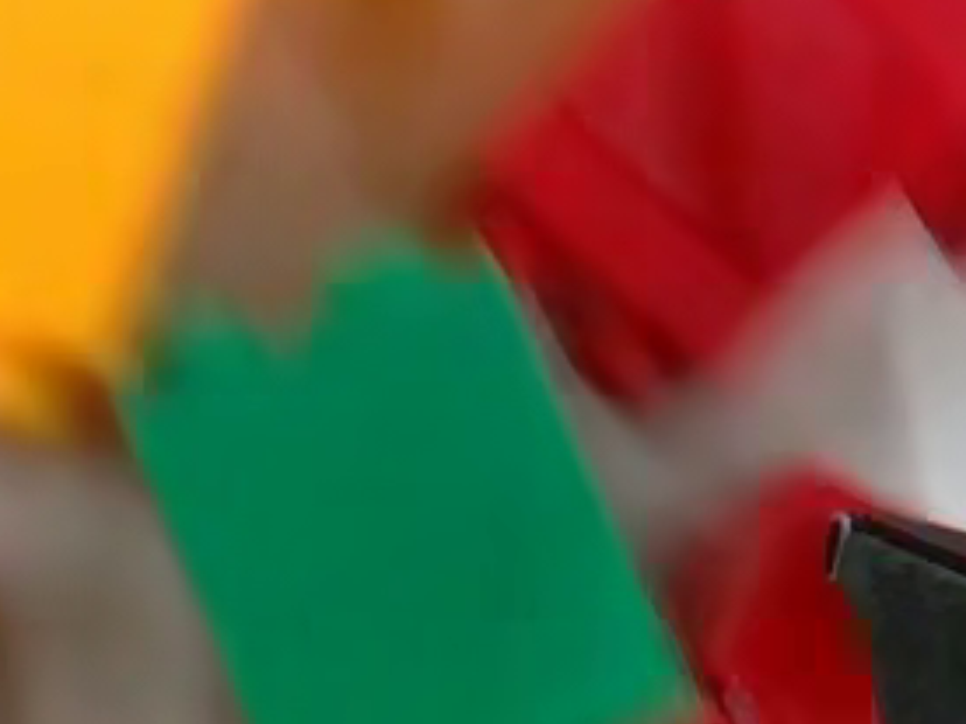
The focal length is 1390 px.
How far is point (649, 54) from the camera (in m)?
0.11
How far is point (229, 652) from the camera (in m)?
0.10
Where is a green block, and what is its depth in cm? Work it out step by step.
Pixel: (400, 547)
Edges: (212, 616), (584, 463)
Apparent span = sqrt((584 - 212)^2 + (616 - 463)^2) = 402 px
Actual span ≈ 3.1 cm
Depth = focal length * actual span / apparent span = 1390 * 3.1 / 402 = 10.7 cm
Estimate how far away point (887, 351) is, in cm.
13.5
